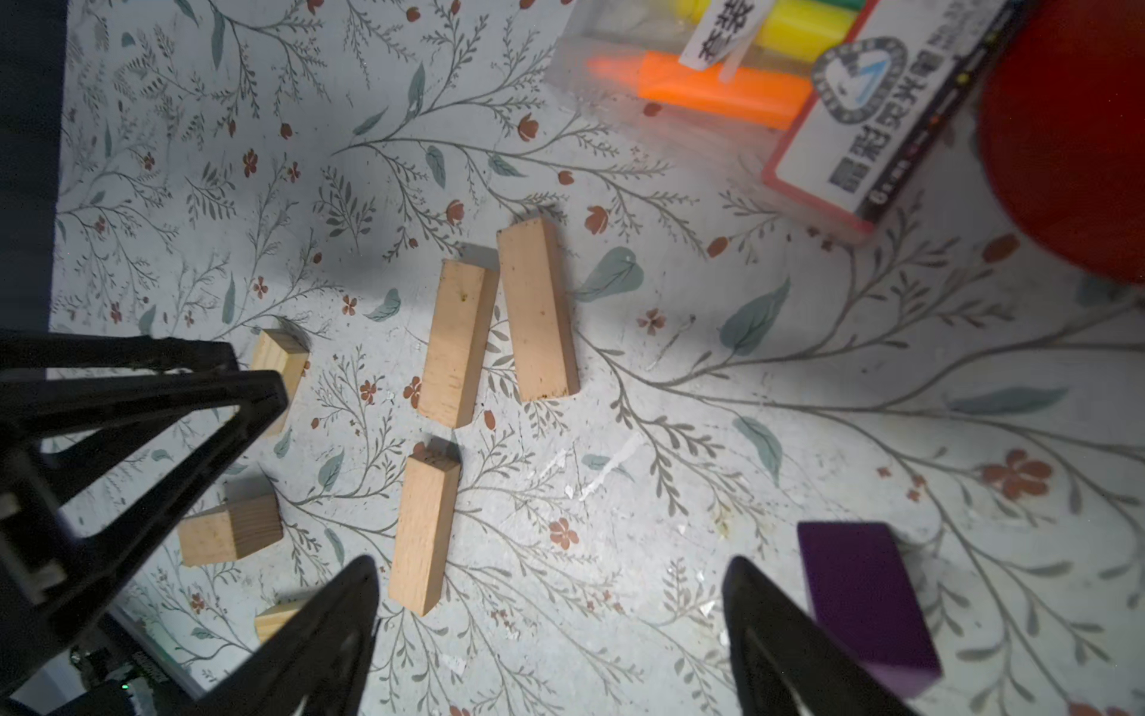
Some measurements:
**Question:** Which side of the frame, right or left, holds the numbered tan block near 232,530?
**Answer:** left

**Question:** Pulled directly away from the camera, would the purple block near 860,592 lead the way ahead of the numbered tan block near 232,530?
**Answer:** no

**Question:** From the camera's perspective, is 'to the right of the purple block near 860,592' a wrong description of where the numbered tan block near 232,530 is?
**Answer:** yes

